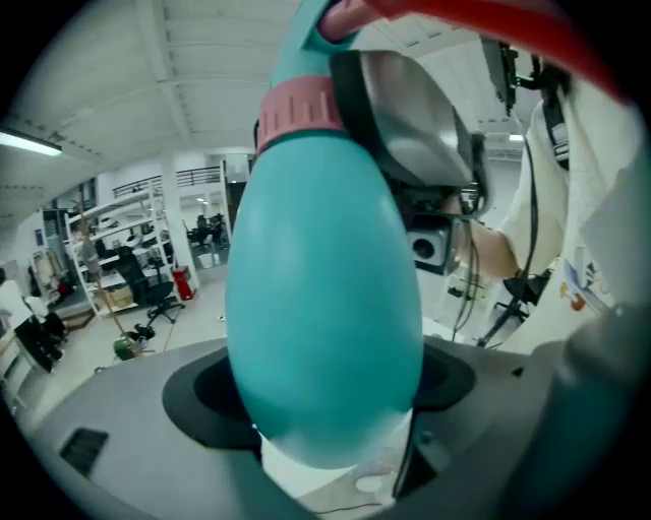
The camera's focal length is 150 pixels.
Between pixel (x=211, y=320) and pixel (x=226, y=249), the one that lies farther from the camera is pixel (x=226, y=249).
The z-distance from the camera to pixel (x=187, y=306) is 7 feet.
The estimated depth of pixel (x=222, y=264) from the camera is 10 feet.
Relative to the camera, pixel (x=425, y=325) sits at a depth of 2 feet.
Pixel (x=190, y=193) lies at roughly 15 feet from the camera.
